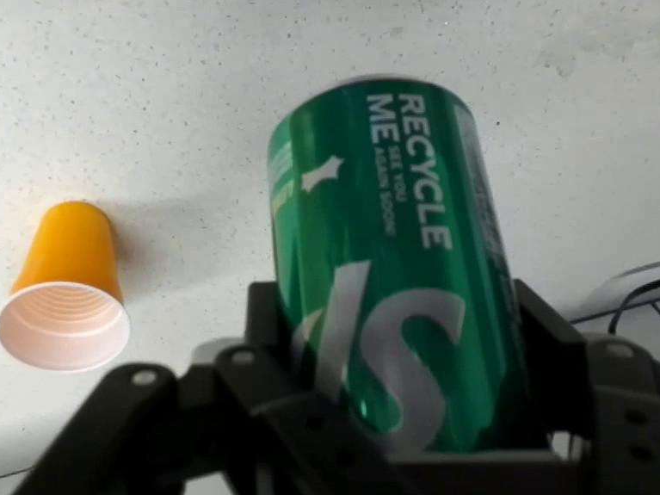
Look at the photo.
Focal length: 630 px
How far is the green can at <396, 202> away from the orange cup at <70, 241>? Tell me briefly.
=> Looks like 37.0 cm.
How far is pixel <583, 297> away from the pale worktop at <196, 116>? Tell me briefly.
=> Looks like 48.1 cm.
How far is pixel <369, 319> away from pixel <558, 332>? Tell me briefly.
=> Looks like 4.2 cm.
